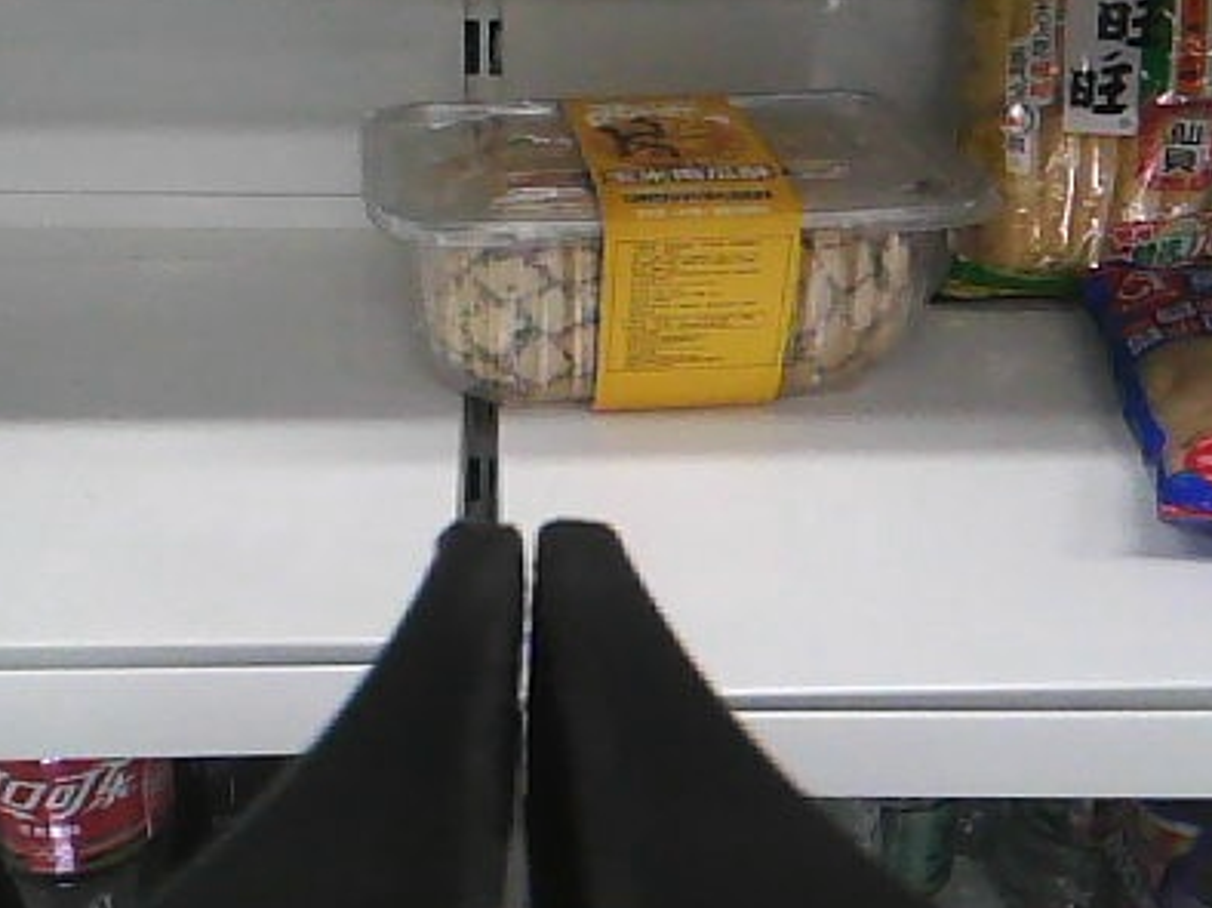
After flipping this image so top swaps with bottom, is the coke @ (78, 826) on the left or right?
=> left
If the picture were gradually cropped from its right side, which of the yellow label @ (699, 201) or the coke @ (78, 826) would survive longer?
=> the coke
